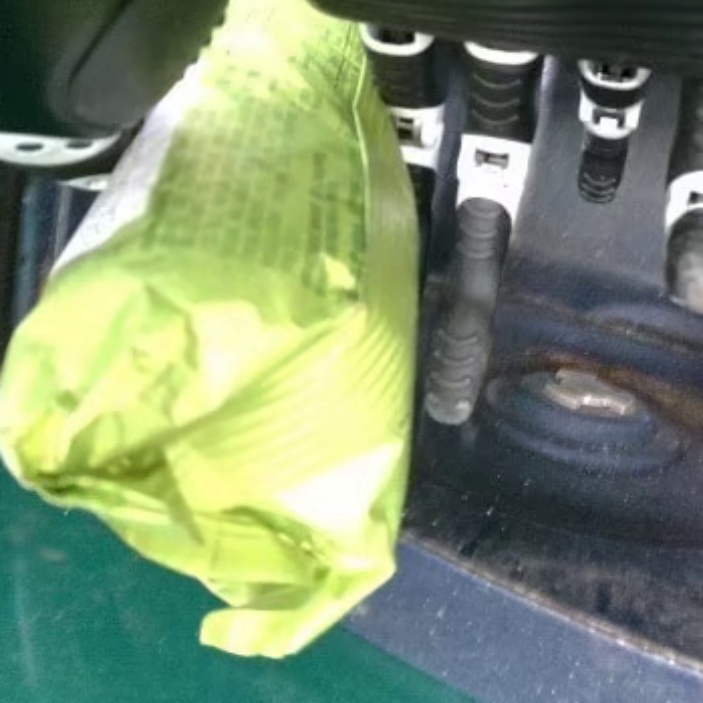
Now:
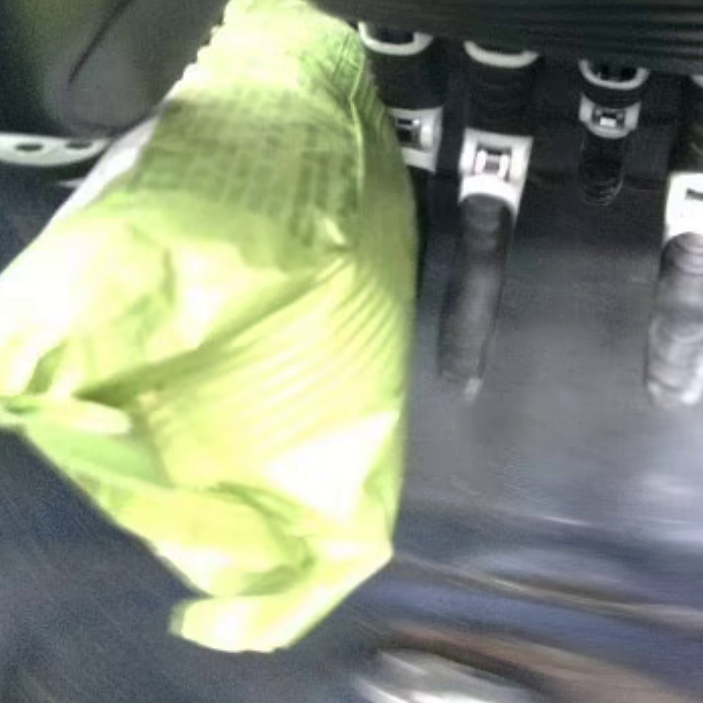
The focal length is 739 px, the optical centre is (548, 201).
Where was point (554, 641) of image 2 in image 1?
[660, 376]
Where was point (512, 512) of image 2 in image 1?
[635, 277]
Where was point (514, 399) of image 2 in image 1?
[645, 188]
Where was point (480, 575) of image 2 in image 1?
[607, 323]
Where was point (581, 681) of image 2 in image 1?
[677, 404]
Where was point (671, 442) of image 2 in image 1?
out of view
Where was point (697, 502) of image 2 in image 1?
out of view
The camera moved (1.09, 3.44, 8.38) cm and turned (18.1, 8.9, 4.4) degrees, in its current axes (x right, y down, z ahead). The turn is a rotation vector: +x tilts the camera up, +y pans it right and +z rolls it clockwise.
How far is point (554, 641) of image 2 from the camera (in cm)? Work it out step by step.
In image 1: (660, 376)
Lens distortion: too large to triangulate
Estimated depth ≈ 23.9 cm
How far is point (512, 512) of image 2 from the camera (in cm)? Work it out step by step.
In image 1: (635, 277)
Lens distortion: too large to triangulate
Estimated depth ≈ 32.5 cm
